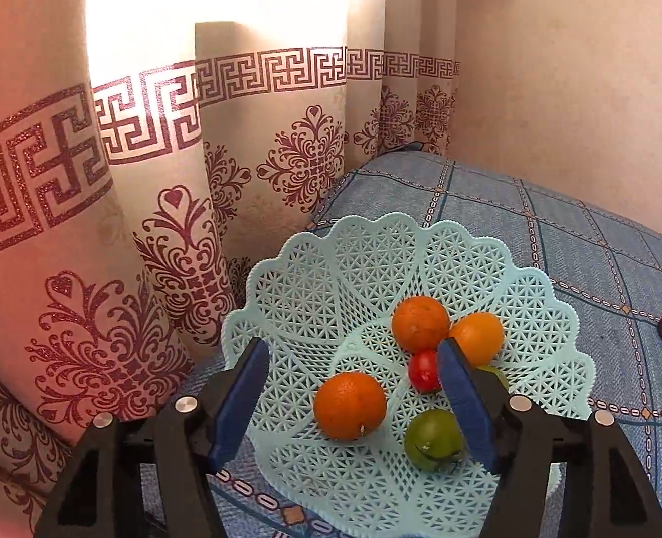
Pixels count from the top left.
Query: What's farther from the viewpoint: pixel column 560, row 225 or pixel column 442, row 235?
1) pixel column 442, row 235
2) pixel column 560, row 225
Result: 2
Query: What's farther from the viewpoint: pixel column 523, row 380 or pixel column 412, row 64?
1) pixel column 523, row 380
2) pixel column 412, row 64
Result: 2
Query: What's farther from the viewpoint: pixel column 125, row 60 or pixel column 161, row 177?
1) pixel column 125, row 60
2) pixel column 161, row 177
Result: 2
Query: camera to pixel column 579, row 210 distance pls
1) 188 mm
2) 376 mm
3) 47 mm
4) 94 mm
Result: 2
Query: Calculate the distance from pixel column 560, row 225 to pixel column 161, row 177.
1) 679 mm
2) 441 mm
Result: 2
Query: Can you measure pixel column 579, row 210 to pixel column 523, row 380?
1) 272 mm
2) 388 mm
3) 552 mm
4) 191 mm
Result: 2
Query: Work out how far pixel column 125, row 60 is from pixel column 442, row 235.
1) 243 mm
2) 94 mm
3) 151 mm
4) 390 mm
Result: 1
